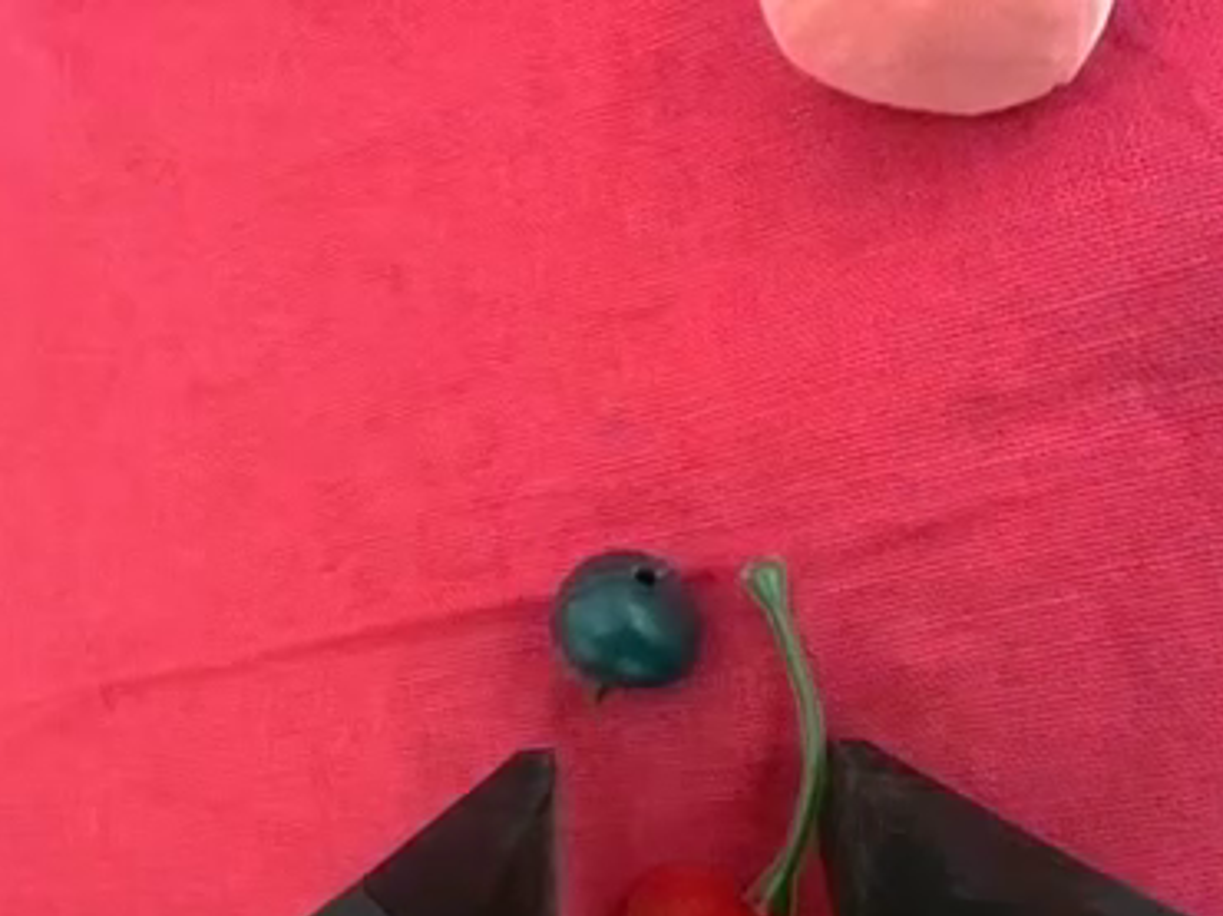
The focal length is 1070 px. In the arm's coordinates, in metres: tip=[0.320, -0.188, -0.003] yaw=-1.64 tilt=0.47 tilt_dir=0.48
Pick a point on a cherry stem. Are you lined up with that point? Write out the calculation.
Cherry stem: at (768, 894)
Where the gripper would land: (689, 789)
Offset right in the image ~ 0.009 m
Offset up in the image ~ -0.010 m
Image right, in the arm's axes = (cos(yaw), sin(yaw)) = (cos(-1.64), sin(-1.64)) = (-0.069, -0.998)
Image up, in the arm's axes = (-sin(yaw), cos(yaw)) = (0.998, -0.069)
Move = offset right * image right + offset up * image up = 0.009 * (-0.069, -0.998) + (-0.010) * (0.998, -0.069) = (-0.011, -0.008) m
Target = tip + move = (0.320, -0.188) + (-0.011, -0.008) = (0.309, -0.196) m
Length of the move = sqrt((-0.011)**2 + (-0.008)**2) = 0.014 m
Lined up (within 0.02 m)? 0.014 < 0.02, so yes
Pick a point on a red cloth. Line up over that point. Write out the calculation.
Red cloth: at (322, 309)
Where the gripper would land: (689, 789)
Offset right in the image ~ -0.042 m
Offset up in the image ~ 0.053 m
Image right, in the arm's axes = (cos(yaw), sin(yaw)) = (cos(-1.64), sin(-1.64)) = (-0.069, -0.998)
Image up, in the arm's axes = (-sin(yaw), cos(yaw)) = (0.998, -0.069)
Move = offset right * image right + offset up * image up = -0.042 * (-0.069, -0.998) + 0.053 * (0.998, -0.069) = (0.056, 0.038) m
Target = tip + move = (0.320, -0.188) + (0.056, 0.038) = (0.376, -0.150) m
Length of the move = sqrt(0.056**2 + 0.038**2) = 0.068 m
Already lined up (within 0.02 m)? 0.068 >= 0.02, so no
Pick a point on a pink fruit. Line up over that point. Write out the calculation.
Pink fruit: at (930, 54)
Where the gripper would land: (689, 789)
Offset right in the image ~ 0.025 m
Offset up in the image ~ 0.065 m
Image right, in the arm's axes = (cos(yaw), sin(yaw)) = (cos(-1.64), sin(-1.64)) = (-0.069, -0.998)
Image up, in the arm's axes = (-sin(yaw), cos(yaw)) = (0.998, -0.069)
Move = offset right * image right + offset up * image up = 0.025 * (-0.069, -0.998) + 0.065 * (0.998, -0.069) = (0.063, -0.029) m
Target = tip + move = (0.320, -0.188) + (0.063, -0.029) = (0.383, -0.217) m
Length of the move = sqrt(0.063**2 + (-0.029)**2) = 0.069 m
Already lined up (within 0.02 m)? 0.069 >= 0.02, so no
